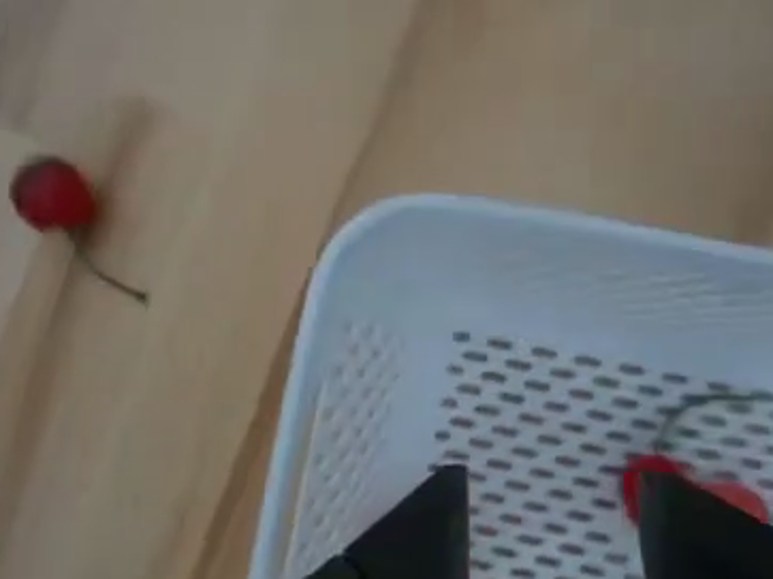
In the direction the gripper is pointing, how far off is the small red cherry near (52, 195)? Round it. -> ~13 centimeters
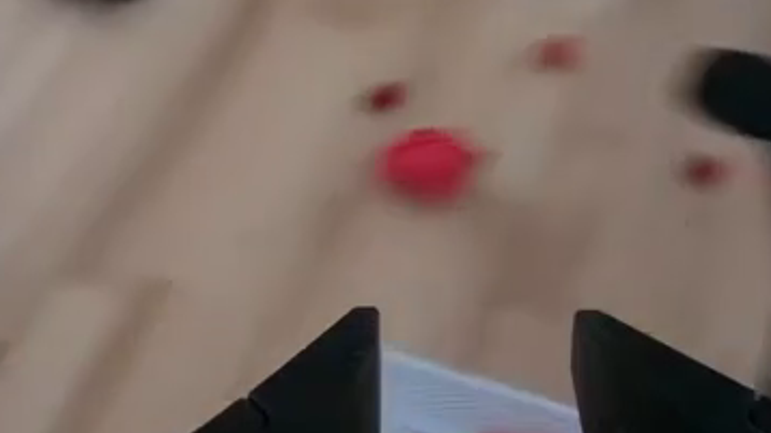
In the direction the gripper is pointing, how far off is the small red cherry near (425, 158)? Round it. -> ~36 centimeters
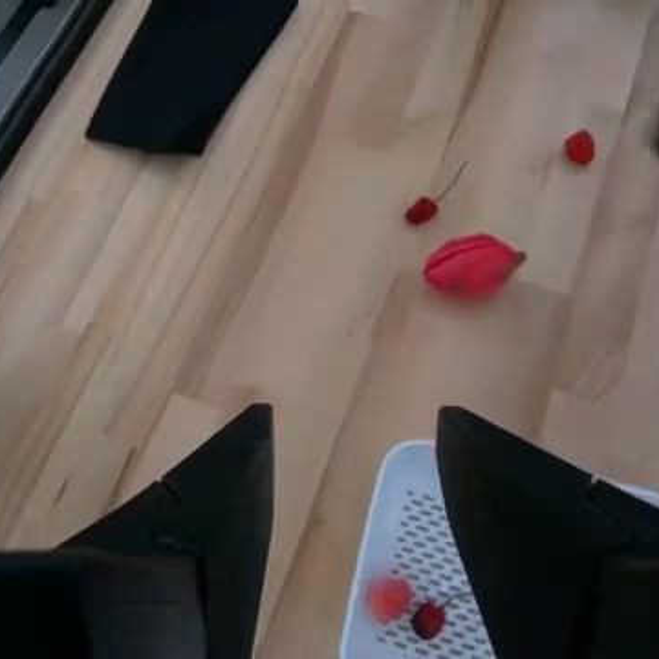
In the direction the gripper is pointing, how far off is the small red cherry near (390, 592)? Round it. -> ~22 centimeters
